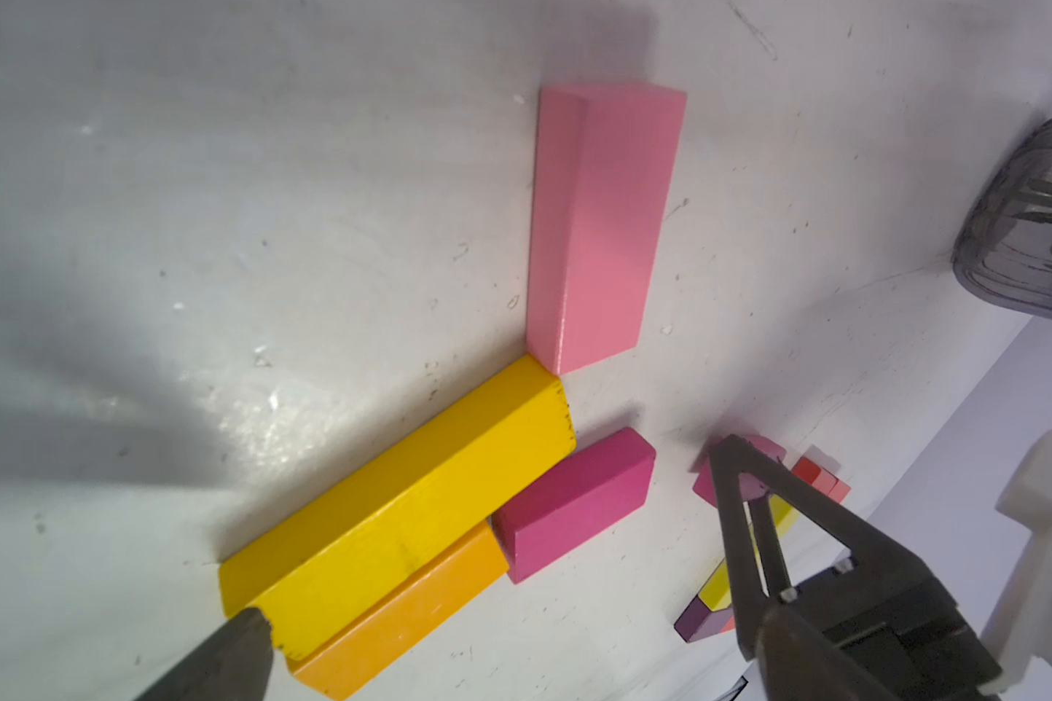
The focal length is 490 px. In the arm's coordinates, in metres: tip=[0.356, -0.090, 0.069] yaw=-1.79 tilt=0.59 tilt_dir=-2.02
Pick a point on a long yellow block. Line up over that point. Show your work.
Long yellow block: pixel (339, 554)
Spot straight below the gripper: (438, 500)
Error right in the image ~ -0.024 m
Error up in the image ~ -0.002 m
Image right, in the arm's axes = (cos(yaw), sin(yaw)) = (cos(-1.79), sin(-1.79)) = (-0.217, -0.976)
Image up, in the arm's axes = (-sin(yaw), cos(yaw)) = (0.976, -0.217)
Move = error right * image right + error up * image up = -0.024 * (-0.217, -0.976) + (-0.002) * (0.976, -0.217) = (0.003, 0.024) m
Goal = tip + move = (0.356, -0.090) + (0.003, 0.024) = (0.359, -0.066) m
Length of the move = sqrt(0.003**2 + 0.024**2) = 0.024 m
Already lined up (within 0.02 m)? 0.024 >= 0.02, so no
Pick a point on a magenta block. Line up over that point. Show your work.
Magenta block: pixel (704, 475)
Spot straight below the gripper: (438, 500)
Error right in the image ~ 0.139 m
Error up in the image ~ -0.084 m, ignoring height (the point only appears above the landing spot because of the viewpoint)
Image right, in the arm's axes = (cos(yaw), sin(yaw)) = (cos(-1.79), sin(-1.79)) = (-0.217, -0.976)
Image up, in the arm's axes = (-sin(yaw), cos(yaw)) = (0.976, -0.217)
Move = error right * image right + error up * image up = 0.139 * (-0.217, -0.976) + (-0.084) * (0.976, -0.217) = (-0.112, -0.117) m
Goal = tip + move = (0.356, -0.090) + (-0.112, -0.117) = (0.244, -0.207) m
Length of the move = sqrt((-0.112)**2 + (-0.117)**2) = 0.162 m
Already lined up (within 0.02 m)? 0.162 >= 0.02, so no
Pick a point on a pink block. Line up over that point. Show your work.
Pink block: pixel (607, 129)
Spot straight below the gripper: (438, 500)
Error right in the image ~ 0.042 m
Error up in the image ~ 0.076 m
Image right, in the arm's axes = (cos(yaw), sin(yaw)) = (cos(-1.79), sin(-1.79)) = (-0.217, -0.976)
Image up, in the arm's axes = (-sin(yaw), cos(yaw)) = (0.976, -0.217)
Move = error right * image right + error up * image up = 0.042 * (-0.217, -0.976) + 0.076 * (0.976, -0.217) = (0.065, -0.057) m
Goal = tip + move = (0.356, -0.090) + (0.065, -0.057) = (0.421, -0.147) m
Length of the move = sqrt(0.065**2 + (-0.057)**2) = 0.086 m
Already lined up (within 0.02 m)? 0.086 >= 0.02, so no
